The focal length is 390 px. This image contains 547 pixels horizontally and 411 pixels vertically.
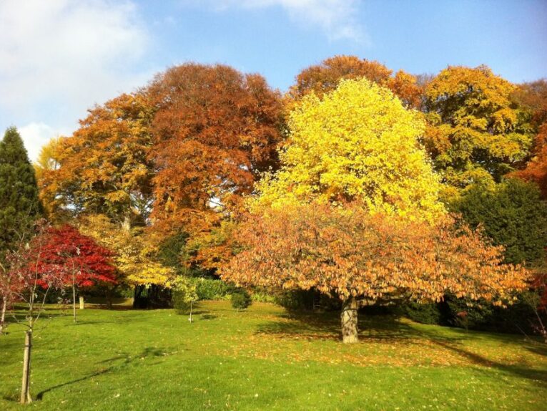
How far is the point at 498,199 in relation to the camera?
1999 cm

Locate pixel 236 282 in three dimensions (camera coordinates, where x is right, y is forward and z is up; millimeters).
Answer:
(-1348, 14205, -2786)

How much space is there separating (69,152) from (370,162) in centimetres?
2863

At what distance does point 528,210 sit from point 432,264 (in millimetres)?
10487

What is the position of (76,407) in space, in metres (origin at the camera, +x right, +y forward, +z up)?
(-3.59, 7.15, -3.68)

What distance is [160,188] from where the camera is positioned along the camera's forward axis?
95.9 ft

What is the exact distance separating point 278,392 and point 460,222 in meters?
14.9

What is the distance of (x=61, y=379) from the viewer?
905cm

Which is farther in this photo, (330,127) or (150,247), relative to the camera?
(150,247)

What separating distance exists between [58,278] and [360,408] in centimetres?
697

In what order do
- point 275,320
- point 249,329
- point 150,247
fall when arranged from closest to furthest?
point 249,329
point 275,320
point 150,247

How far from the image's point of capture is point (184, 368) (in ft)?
33.0

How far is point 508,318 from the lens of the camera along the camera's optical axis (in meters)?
19.1

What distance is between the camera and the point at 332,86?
31.4m

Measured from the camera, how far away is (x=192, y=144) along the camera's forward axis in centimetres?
2877

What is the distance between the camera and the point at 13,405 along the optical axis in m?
7.24

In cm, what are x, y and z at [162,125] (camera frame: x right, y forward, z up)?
(-862, 3046, 620)

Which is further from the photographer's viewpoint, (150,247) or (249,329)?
(150,247)

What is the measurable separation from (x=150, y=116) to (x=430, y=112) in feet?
79.6

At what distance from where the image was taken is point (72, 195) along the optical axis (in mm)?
37456

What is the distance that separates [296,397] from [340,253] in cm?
551

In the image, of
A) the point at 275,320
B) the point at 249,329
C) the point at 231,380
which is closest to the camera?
the point at 231,380

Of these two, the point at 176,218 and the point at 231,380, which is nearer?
the point at 231,380
